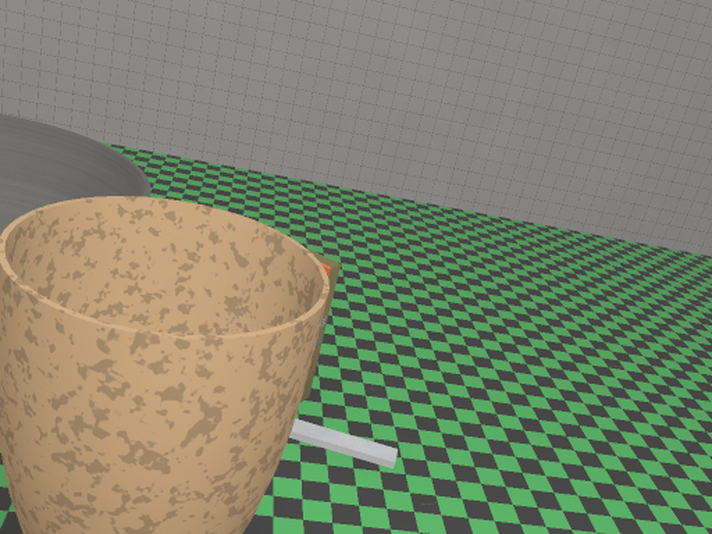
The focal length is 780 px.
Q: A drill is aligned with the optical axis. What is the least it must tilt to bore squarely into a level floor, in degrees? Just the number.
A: 67
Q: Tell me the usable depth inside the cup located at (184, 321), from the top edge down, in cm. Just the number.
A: 10.9
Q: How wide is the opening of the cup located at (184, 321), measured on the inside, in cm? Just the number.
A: 9.3
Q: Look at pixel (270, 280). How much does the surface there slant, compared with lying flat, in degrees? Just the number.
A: 89
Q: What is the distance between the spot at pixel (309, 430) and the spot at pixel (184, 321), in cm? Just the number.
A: 9.6
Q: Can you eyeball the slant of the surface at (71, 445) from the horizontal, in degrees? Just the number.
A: 86
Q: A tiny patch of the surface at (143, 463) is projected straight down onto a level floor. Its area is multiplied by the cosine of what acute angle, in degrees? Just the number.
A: 87
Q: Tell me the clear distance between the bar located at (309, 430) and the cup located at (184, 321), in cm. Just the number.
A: 5.5
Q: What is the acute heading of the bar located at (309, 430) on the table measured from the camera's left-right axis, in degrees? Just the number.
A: 10
